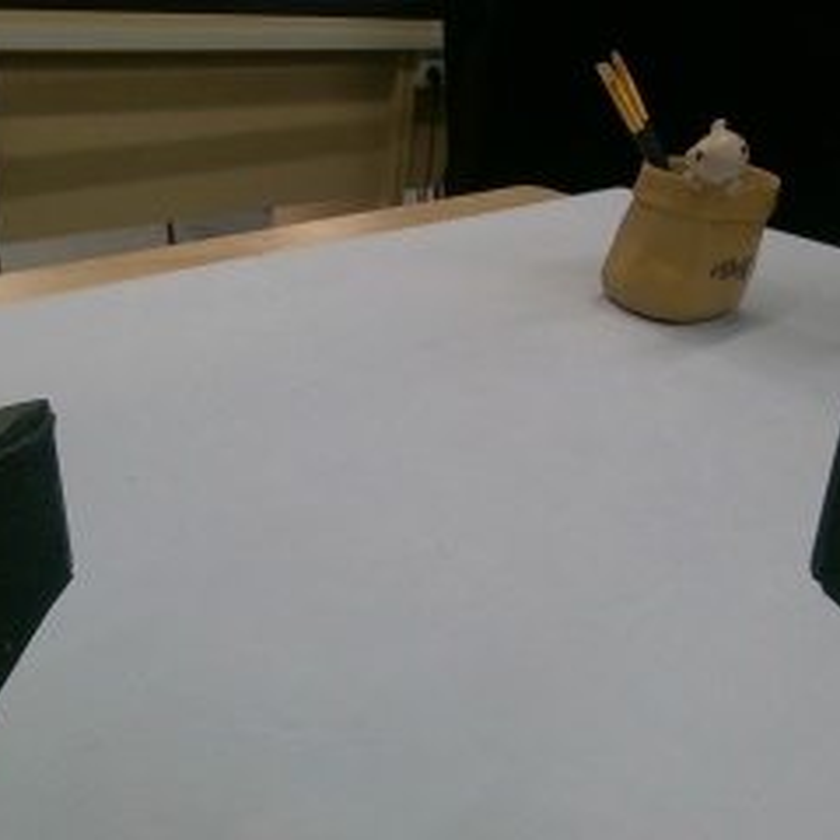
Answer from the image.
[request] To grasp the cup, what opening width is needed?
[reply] It's about 7.4 cm across.
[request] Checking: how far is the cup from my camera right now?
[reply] About 40.3 cm from the camera.
